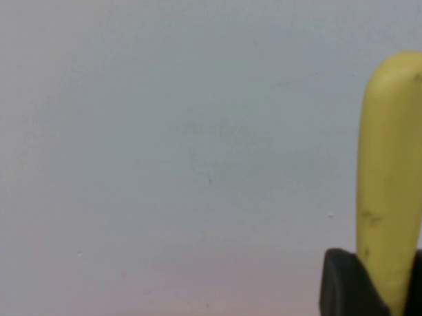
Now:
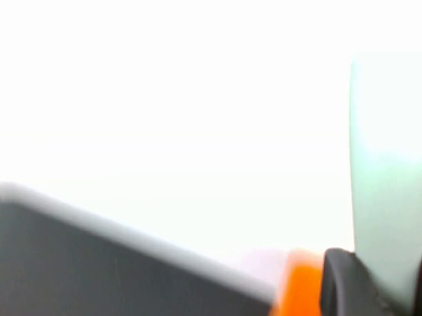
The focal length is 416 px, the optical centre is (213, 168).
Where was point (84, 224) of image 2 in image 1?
out of view
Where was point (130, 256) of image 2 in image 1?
out of view
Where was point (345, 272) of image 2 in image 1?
on the gripper
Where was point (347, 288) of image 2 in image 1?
on the gripper
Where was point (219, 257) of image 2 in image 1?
out of view
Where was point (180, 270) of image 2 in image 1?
out of view
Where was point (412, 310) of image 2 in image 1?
on the gripper
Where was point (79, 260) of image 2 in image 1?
out of view
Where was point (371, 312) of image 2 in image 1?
on the gripper
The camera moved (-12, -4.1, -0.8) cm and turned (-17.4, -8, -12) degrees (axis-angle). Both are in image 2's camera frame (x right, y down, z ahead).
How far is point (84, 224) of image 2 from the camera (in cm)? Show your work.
Match in image 1: out of view, so can't triangulate
Depth ≈ 54.4 cm
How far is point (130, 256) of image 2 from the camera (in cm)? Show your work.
Match in image 1: out of view, so can't triangulate
Depth ≈ 50.0 cm
